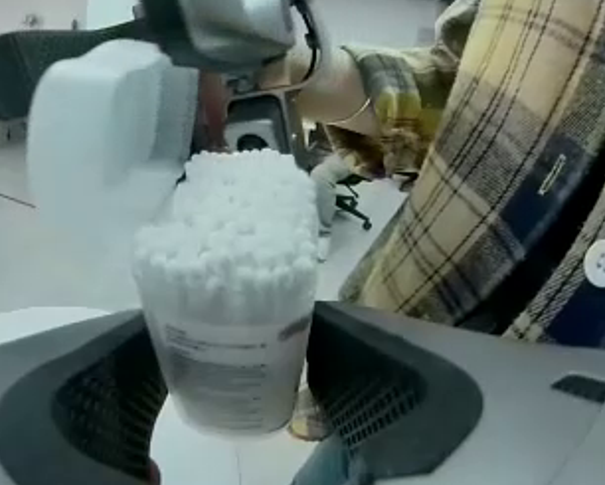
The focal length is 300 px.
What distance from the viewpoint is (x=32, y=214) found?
59.87 inches

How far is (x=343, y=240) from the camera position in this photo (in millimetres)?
2203

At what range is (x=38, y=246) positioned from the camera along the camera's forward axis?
4.380ft

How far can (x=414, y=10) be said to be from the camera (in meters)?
4.099

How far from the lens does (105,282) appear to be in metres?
1.300

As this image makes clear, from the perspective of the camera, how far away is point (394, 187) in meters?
3.371

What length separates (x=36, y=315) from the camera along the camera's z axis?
0.385m

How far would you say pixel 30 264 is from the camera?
3.989 feet
